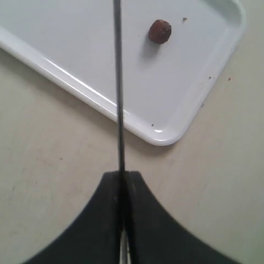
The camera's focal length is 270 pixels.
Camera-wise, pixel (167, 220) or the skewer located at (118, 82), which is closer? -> Pixel (167, 220) is nearer.
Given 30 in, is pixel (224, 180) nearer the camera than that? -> Yes.
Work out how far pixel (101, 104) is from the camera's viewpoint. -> It's 11.0 in away.
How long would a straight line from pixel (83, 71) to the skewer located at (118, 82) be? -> Roughly 1.6 in.
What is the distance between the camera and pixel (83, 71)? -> Approximately 11.1 in.
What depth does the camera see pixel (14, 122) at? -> Its depth is about 10.6 in.
